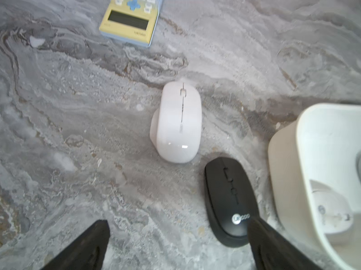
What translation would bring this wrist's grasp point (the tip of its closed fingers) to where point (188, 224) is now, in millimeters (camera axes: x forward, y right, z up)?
(88, 11, -50)

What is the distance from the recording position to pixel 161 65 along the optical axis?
24.2cm

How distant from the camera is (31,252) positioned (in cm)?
15.3

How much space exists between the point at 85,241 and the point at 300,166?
0.631 ft

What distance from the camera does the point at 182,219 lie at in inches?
7.19

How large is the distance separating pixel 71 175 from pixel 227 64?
27.5 centimetres

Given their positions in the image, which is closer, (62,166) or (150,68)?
(62,166)

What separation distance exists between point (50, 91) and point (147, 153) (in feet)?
0.50

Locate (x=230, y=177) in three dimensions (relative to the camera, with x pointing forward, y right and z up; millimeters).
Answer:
(182, 59, -49)

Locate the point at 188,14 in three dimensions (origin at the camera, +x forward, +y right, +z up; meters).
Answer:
(0.281, 0.015, 0.206)

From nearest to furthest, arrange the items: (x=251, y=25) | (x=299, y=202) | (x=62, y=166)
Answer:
(x=299, y=202)
(x=62, y=166)
(x=251, y=25)

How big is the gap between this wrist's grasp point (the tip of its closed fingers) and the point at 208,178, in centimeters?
9.6

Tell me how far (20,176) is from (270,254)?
0.816 ft

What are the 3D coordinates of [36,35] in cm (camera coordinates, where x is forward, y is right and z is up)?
(22.4, -21.4, 13.9)

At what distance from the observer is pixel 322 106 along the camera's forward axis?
0.583ft

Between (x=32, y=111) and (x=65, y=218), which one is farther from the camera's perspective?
(x=32, y=111)

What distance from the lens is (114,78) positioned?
8.80 inches

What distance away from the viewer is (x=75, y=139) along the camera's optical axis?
191 mm

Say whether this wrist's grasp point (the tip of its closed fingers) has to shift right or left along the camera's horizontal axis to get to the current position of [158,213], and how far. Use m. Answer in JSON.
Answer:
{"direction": "left", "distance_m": 0.025}

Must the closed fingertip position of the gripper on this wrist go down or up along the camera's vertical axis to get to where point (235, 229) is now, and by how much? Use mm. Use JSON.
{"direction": "down", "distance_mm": 42}

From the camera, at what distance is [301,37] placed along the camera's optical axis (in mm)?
305

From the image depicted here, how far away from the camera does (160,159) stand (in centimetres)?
20.0

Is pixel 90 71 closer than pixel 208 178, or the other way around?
pixel 208 178

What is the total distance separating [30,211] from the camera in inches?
6.40

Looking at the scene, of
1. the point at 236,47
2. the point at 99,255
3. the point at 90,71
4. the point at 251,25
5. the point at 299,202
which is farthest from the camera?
the point at 251,25

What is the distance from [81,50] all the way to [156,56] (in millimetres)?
112

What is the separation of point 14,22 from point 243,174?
38.6cm
